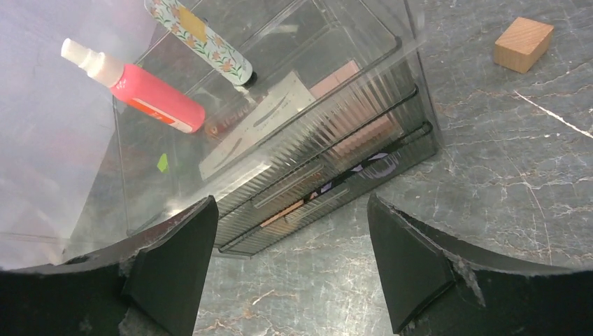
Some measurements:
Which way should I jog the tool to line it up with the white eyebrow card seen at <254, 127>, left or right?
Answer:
left
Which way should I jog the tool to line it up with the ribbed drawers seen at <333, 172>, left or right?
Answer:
right
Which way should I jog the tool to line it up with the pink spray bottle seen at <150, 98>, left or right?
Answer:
left
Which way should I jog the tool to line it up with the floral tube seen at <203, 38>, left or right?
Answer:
left
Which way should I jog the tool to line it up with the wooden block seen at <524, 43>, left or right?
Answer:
right
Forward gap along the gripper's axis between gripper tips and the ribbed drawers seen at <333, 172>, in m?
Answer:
0.081 meters
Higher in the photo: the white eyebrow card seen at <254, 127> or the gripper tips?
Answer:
the white eyebrow card seen at <254, 127>
